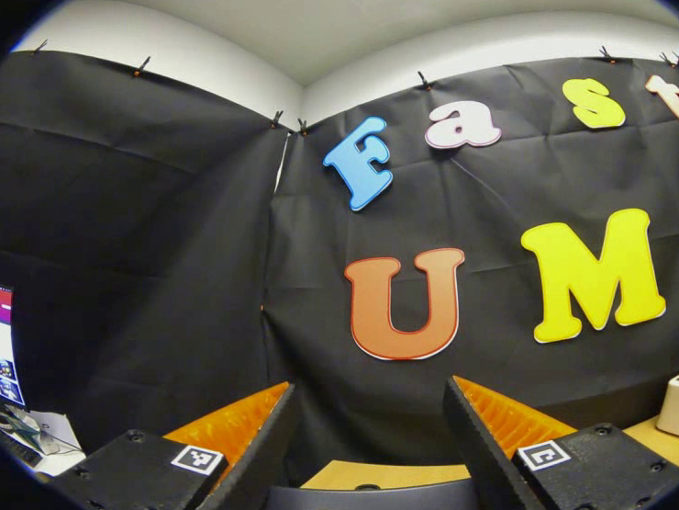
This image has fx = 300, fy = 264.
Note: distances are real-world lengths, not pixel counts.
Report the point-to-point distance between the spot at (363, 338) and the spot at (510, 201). 47.4 cm.
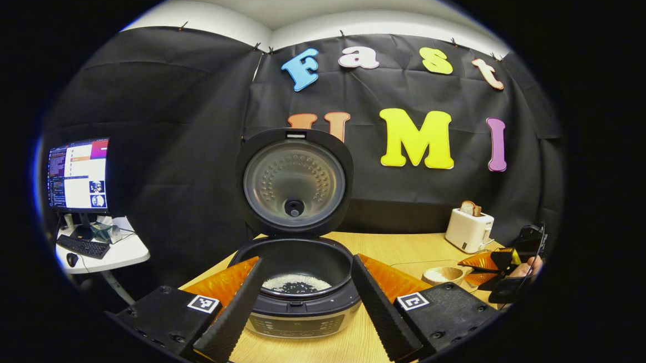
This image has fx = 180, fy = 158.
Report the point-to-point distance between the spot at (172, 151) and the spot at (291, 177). 66.9 cm.
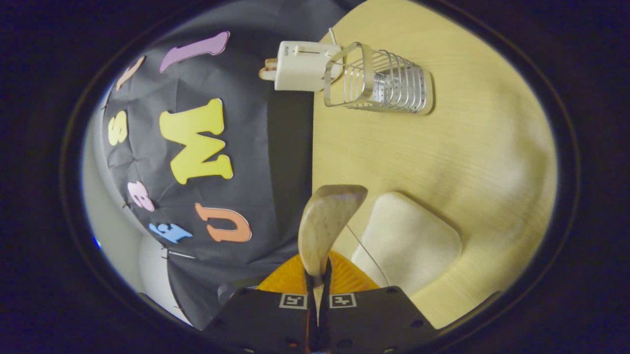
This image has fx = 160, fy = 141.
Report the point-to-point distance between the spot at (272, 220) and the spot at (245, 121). 56.6 cm.
